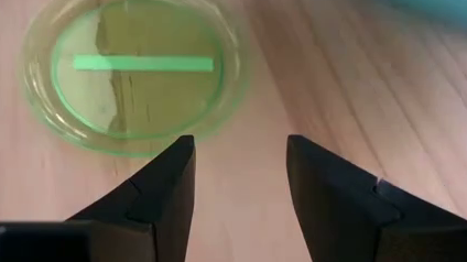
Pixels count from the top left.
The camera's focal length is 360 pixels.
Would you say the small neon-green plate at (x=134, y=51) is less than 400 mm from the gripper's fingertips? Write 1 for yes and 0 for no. 1
